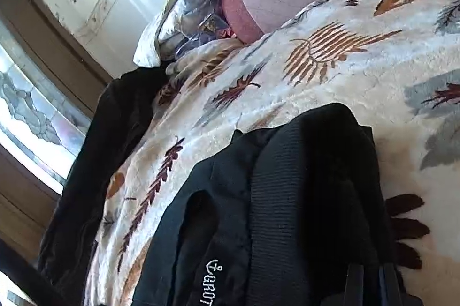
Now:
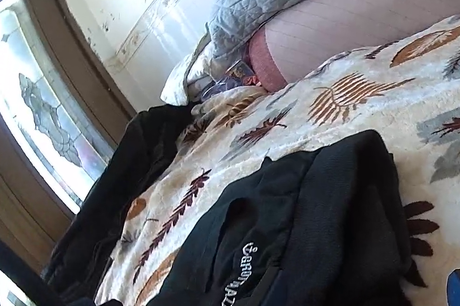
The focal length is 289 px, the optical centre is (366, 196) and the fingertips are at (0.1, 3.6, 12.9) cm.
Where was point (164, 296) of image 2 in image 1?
out of view
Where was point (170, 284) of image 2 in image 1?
[139, 296]
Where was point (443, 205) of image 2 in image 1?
[435, 201]
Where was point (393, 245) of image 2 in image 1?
[373, 254]
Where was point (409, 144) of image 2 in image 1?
[395, 114]
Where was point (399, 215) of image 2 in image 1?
[381, 211]
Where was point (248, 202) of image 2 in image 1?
[207, 197]
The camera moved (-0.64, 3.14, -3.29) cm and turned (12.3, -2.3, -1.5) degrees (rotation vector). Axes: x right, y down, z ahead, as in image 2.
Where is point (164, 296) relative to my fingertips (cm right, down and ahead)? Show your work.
In image 1: out of view, so can't triangulate
Estimated depth ≈ 15.7 cm
Right of the camera ≈ -14.2 cm
Down from the camera ≈ 7.1 cm
Offset = (right, down, depth) - fingertips = (-14.2, 7.1, 15.7) - (0.1, 3.6, 12.9) = (-14.3, 3.5, 2.8) cm
Between the fingers? no
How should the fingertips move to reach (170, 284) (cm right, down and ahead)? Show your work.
In image 1: (139, 296)
Lens distortion: too large to triangulate
Estimated depth ≈ 16.7 cm
Right of the camera ≈ -14.2 cm
Down from the camera ≈ 6.4 cm
Offset = (right, down, depth) - fingertips = (-14.2, 6.4, 16.7) - (0.1, 3.6, 12.9) = (-14.3, 2.8, 3.8) cm
Between the fingers? no
